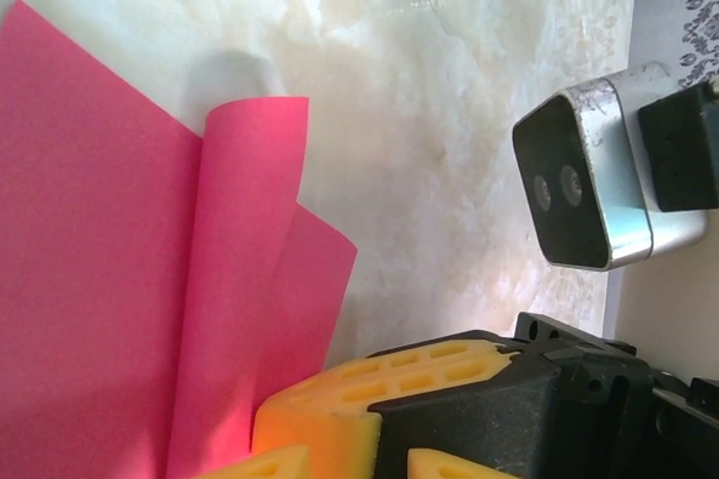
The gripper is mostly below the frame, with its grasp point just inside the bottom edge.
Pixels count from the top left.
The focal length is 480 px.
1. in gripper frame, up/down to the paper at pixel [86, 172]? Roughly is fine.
2 inches up
